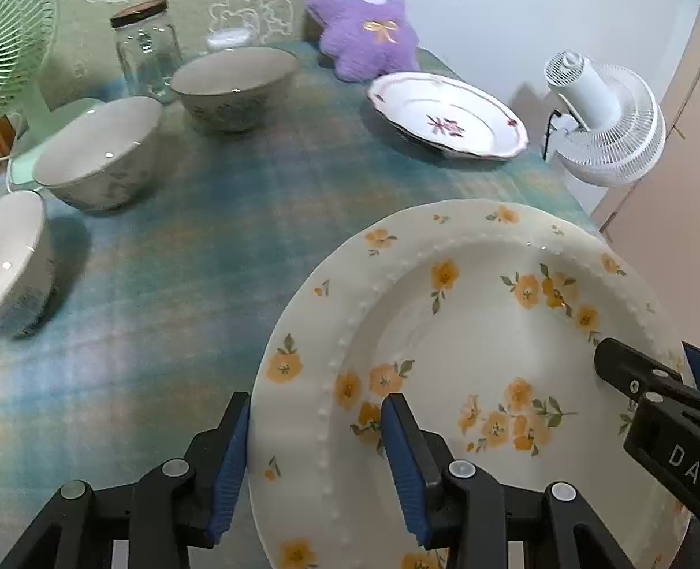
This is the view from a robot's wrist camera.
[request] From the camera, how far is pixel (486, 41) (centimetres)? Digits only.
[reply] 53.4
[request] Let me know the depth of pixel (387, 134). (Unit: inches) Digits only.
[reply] 13.4
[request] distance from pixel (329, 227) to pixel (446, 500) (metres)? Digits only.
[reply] 0.221
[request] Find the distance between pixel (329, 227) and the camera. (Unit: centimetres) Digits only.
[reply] 26.6
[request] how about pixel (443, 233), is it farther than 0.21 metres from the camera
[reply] no
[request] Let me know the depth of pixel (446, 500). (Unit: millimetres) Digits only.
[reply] 68
